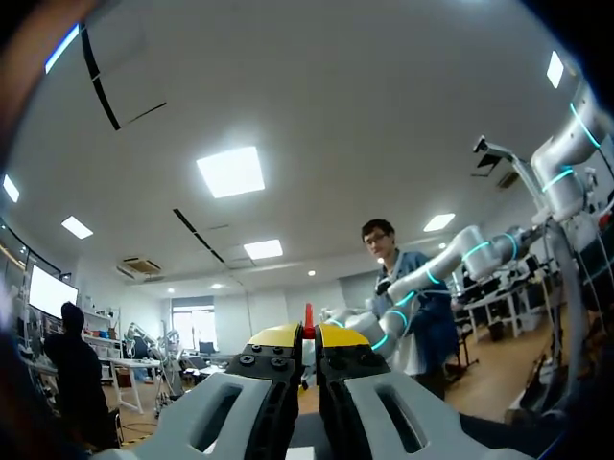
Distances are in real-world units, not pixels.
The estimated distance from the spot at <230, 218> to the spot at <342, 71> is 2.12 m.
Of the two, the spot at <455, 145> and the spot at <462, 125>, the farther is the spot at <455, 145>.
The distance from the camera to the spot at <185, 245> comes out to 2.79 m.
